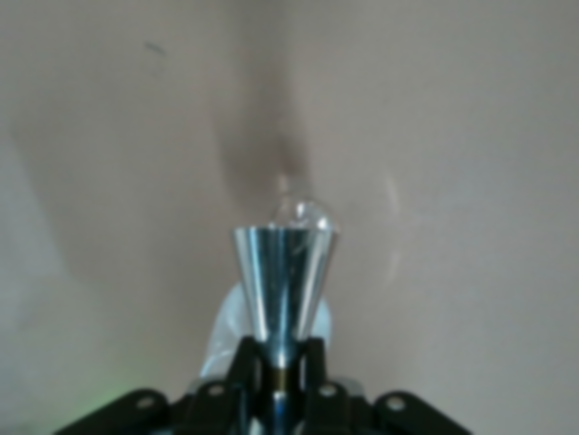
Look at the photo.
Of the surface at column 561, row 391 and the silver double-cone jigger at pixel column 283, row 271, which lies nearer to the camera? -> the silver double-cone jigger at pixel column 283, row 271
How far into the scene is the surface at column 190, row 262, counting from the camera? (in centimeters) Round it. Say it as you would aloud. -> forty-four centimetres
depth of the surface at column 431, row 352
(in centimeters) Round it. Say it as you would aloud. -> forty-three centimetres
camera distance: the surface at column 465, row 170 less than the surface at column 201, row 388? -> no
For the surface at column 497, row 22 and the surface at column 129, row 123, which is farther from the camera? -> the surface at column 129, row 123
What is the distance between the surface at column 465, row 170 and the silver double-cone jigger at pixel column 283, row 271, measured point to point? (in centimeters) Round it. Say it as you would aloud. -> twenty-six centimetres
